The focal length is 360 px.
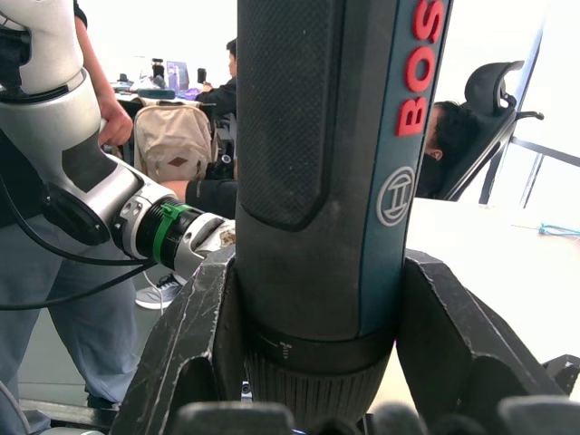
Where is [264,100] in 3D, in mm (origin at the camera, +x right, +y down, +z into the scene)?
(-5, -19, 61)

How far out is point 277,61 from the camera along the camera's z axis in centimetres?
5.8

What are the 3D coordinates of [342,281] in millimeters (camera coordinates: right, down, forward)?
(9, 12, 66)

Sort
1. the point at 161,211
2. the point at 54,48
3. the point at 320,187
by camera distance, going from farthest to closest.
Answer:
1. the point at 161,211
2. the point at 54,48
3. the point at 320,187

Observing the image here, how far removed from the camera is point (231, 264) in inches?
3.24

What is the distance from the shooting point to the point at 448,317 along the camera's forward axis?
2.45 inches

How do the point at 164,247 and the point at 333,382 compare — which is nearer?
the point at 333,382

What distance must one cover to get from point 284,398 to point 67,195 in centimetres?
27.7

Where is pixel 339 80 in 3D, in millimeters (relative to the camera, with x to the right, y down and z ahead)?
(7, -21, 55)

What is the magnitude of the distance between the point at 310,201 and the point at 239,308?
3.4 centimetres

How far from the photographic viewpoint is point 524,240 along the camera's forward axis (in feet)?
1.83

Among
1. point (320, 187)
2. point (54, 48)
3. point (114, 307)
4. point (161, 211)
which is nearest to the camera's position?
point (320, 187)

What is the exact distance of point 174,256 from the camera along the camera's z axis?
0.935 ft

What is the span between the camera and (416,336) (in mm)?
73

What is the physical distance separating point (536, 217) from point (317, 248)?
2.489ft

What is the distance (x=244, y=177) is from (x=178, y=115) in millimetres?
1178

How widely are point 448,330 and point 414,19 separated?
52 mm

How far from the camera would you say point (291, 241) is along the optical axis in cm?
6.5

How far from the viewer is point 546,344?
0.32m

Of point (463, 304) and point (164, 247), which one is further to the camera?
point (164, 247)

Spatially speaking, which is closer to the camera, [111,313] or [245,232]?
[245,232]

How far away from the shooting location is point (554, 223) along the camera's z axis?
64.1 centimetres

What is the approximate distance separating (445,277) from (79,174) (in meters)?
0.30
